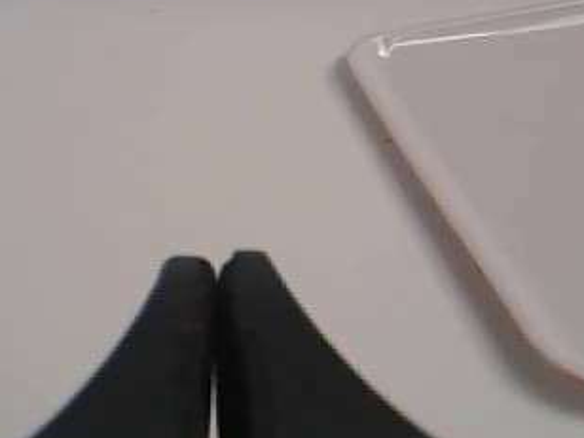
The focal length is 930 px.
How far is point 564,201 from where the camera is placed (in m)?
0.40

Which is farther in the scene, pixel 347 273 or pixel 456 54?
pixel 456 54

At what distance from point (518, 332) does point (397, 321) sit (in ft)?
0.14

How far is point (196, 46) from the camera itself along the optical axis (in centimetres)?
50.8

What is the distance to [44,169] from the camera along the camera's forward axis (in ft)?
1.40

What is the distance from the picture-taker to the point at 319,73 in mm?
486

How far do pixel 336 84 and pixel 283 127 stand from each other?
46 millimetres

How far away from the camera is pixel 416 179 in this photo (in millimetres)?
417

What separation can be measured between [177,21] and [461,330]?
267 mm

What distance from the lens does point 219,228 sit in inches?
15.48

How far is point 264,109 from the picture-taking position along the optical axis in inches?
18.14

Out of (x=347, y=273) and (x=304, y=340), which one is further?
(x=347, y=273)

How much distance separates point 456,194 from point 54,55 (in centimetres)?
23.6

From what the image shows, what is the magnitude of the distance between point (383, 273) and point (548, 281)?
0.199 ft

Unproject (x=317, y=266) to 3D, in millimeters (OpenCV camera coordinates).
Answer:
(10, 18, 376)

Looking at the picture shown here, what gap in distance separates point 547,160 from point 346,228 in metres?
0.10

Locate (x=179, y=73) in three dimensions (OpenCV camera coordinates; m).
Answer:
(-0.060, -0.077, 0.488)

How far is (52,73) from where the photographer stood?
1.608ft

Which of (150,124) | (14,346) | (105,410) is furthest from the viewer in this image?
(150,124)

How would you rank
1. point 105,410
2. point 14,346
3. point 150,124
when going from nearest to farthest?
1. point 105,410
2. point 14,346
3. point 150,124

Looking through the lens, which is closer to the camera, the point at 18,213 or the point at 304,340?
the point at 304,340

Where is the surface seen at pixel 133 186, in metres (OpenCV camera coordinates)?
(-0.071, -0.014, 0.416)

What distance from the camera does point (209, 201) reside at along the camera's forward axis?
0.41 m
